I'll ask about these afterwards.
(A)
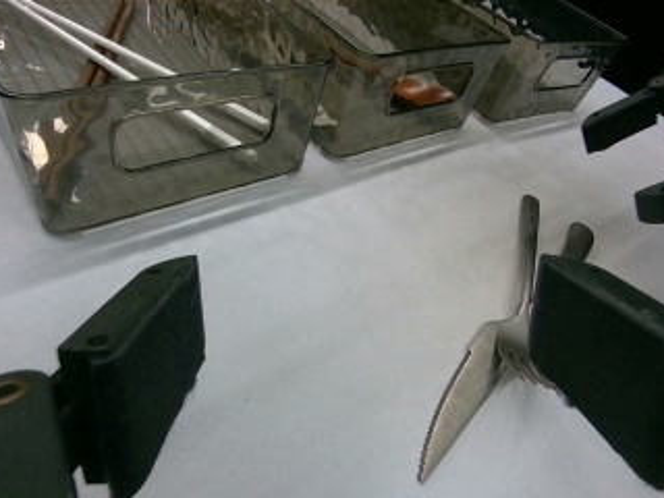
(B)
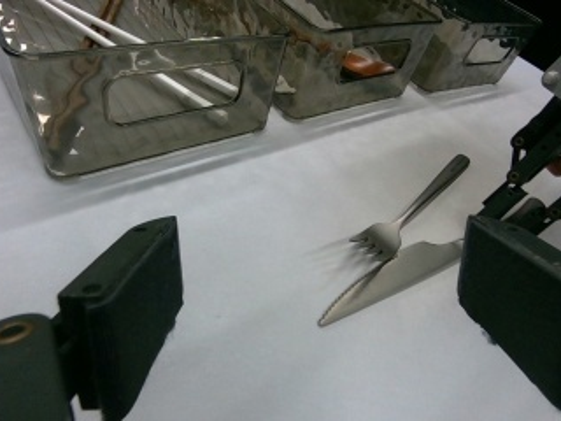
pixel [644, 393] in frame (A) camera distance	0.071 meters
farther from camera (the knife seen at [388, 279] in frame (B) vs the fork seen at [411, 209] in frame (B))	The fork
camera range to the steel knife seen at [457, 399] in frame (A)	0.211 meters
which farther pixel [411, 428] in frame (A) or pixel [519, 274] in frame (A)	Pixel [519, 274] in frame (A)
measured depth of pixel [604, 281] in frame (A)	0.084 meters
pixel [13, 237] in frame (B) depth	0.190 meters
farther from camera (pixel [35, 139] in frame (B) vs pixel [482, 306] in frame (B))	Pixel [35, 139] in frame (B)
